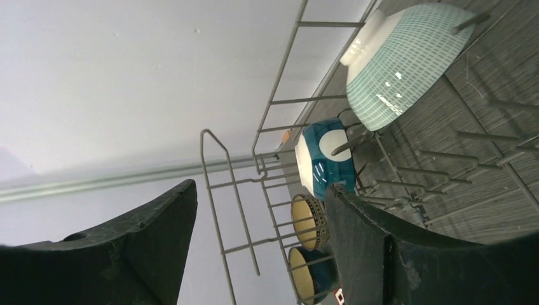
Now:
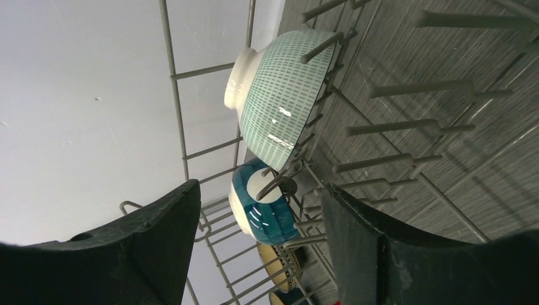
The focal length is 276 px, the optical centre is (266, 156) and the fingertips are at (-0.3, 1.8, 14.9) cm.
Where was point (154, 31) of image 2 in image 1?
out of view
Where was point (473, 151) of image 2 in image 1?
out of view
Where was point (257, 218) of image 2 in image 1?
[319, 173]
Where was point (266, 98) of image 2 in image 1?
[396, 60]
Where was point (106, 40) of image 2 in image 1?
out of view
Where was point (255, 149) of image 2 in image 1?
[360, 107]
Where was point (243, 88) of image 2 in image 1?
[366, 48]
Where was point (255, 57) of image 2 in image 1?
[386, 22]
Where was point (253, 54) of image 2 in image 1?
[384, 18]
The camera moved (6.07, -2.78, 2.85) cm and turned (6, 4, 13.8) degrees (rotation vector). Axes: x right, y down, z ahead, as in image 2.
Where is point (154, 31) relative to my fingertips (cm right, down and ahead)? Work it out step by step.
Same point in image 1: out of view, so can't triangulate
Depth by eye ~ 30.7 cm
Right of the camera = (x - centre x) * depth / focal length = (154 - 266) * 30.7 / 276 = -12.5 cm
Down from the camera = (y - centre y) * depth / focal length = (31 - 156) * 30.7 / 276 = -13.9 cm
Offset = (right, down, depth) - fingertips = (-12.5, -13.9, 30.7) - (-0.3, 1.8, 14.9) = (-12.2, -15.7, 15.8) cm
Would closing now pinch that exact spot? no
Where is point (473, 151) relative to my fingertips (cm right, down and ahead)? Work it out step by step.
Same point in image 1: out of view, so can't triangulate
Depth by eye ~ 19.5 cm
Right of the camera ~ 14.8 cm
Down from the camera ~ -0.3 cm
Offset = (right, down, depth) - fingertips = (14.8, -0.3, 19.5) - (-0.3, 1.8, 14.9) = (15.1, -2.1, 4.6) cm
Would closing now pinch that exact spot? no
